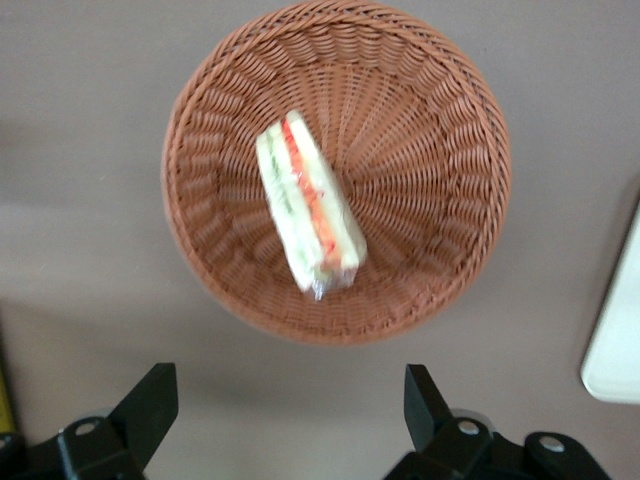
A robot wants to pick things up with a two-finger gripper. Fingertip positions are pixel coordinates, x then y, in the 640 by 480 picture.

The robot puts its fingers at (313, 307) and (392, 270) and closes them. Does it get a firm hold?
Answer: No

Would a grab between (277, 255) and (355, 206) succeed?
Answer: Yes

